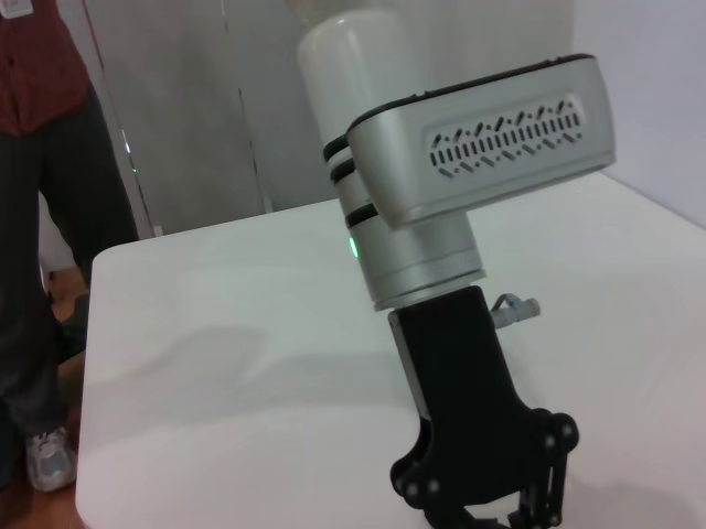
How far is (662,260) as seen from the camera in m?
0.613

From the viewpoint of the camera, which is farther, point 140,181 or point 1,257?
point 140,181

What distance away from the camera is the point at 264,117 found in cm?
181.0

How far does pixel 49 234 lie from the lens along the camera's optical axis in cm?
205.2

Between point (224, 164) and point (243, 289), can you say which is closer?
point (243, 289)

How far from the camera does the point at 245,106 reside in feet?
5.860

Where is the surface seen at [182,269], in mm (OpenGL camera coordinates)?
(-178, -2, -670)

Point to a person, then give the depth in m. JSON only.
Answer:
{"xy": [79, 182], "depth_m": 1.311}

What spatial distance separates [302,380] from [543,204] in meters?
0.365

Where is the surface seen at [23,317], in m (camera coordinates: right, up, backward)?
(-0.655, -0.098, -1.314)

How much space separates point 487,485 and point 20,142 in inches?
44.29

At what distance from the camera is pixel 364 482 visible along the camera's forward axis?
417mm

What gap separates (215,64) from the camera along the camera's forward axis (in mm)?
1721

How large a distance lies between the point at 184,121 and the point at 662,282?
1.463 meters

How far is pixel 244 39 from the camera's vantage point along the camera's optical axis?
5.571 feet

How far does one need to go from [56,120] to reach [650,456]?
1.142m

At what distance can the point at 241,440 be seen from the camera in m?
0.457
